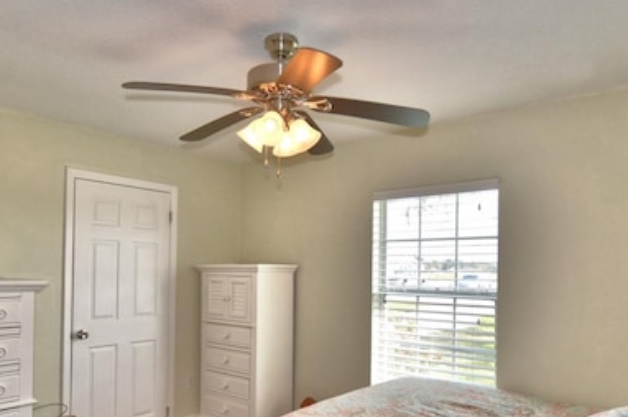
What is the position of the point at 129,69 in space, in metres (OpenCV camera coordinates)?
(-0.94, -0.69, 2.51)

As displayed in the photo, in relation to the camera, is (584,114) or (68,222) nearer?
(584,114)

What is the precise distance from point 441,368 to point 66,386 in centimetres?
258

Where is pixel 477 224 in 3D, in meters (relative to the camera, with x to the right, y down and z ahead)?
(1.07, 0.12, 3.10)

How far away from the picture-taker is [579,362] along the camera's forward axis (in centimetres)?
260

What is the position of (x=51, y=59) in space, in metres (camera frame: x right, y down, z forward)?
(-1.28, -0.71, 2.41)

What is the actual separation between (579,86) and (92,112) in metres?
2.92

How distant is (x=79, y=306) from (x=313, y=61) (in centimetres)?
259

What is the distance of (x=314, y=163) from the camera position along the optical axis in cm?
399

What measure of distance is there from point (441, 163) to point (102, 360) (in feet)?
9.21

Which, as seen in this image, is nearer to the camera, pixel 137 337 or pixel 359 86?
pixel 359 86

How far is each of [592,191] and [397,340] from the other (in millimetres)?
1576

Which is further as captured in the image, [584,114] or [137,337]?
[137,337]

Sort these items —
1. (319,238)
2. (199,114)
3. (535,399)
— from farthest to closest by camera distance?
1. (319,238)
2. (199,114)
3. (535,399)

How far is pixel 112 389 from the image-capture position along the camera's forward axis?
338cm

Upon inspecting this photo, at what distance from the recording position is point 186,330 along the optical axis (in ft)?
12.9

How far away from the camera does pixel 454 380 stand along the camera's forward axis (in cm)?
303

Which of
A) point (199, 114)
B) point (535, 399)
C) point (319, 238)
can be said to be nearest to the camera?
point (535, 399)

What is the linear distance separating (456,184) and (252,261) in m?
2.01

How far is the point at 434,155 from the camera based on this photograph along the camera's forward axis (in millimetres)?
3341

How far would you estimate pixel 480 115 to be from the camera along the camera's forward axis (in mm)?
3151

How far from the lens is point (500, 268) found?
2945mm

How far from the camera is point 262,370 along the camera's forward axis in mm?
3519
